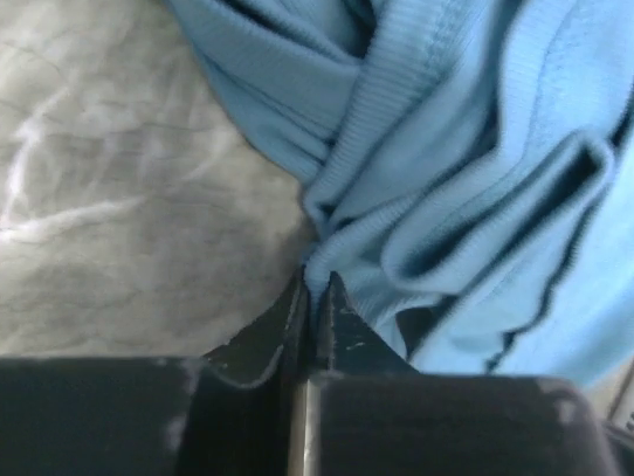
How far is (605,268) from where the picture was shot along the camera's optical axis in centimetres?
17.3

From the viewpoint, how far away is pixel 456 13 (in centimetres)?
11.7

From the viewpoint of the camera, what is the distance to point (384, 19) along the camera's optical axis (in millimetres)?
118

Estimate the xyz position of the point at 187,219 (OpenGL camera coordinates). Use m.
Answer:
(-0.035, 0.005, -0.126)

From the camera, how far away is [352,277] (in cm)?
15.0

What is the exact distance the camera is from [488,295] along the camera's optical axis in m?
0.16

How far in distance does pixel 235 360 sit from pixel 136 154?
6.1 cm

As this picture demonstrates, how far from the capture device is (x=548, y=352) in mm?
194

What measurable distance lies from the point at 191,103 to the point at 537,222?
0.372 ft

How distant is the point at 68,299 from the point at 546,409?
0.11m

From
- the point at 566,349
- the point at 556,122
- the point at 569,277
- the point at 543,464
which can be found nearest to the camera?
the point at 543,464

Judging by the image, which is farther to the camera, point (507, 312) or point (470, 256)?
point (507, 312)

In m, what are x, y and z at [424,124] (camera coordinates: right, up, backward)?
(0.030, 0.032, -0.127)

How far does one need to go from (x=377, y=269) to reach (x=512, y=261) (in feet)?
0.15

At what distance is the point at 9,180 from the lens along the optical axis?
0.328 ft

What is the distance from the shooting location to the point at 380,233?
14.1 cm

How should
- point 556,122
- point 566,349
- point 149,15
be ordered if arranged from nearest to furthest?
point 149,15, point 556,122, point 566,349

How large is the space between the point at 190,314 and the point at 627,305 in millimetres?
183

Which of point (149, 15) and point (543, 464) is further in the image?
point (149, 15)

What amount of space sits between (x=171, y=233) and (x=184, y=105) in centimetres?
3.4

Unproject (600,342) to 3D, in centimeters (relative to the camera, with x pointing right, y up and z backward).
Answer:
(12.8, -4.7, -20.0)

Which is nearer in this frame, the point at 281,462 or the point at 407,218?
the point at 281,462

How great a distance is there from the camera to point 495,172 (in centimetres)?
13.3
